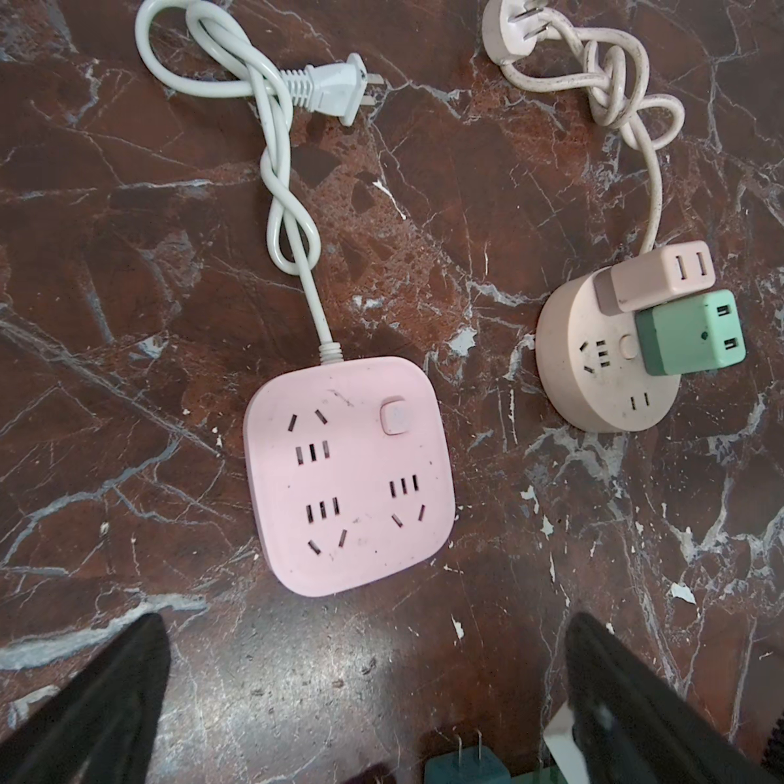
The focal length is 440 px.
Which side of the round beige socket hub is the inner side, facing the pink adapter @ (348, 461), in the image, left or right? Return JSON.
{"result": "left"}
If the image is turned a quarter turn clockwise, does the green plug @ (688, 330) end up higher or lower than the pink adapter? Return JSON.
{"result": "lower"}
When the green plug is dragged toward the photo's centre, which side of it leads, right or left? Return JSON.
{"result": "left"}
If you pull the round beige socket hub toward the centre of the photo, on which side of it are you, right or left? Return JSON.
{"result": "left"}
